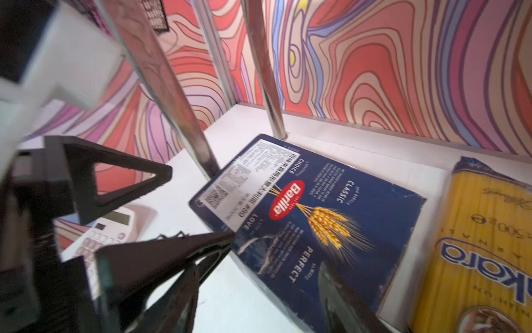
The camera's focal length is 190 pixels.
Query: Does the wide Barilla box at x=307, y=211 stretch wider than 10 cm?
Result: yes
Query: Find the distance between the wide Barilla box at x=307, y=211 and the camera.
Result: 20 cm
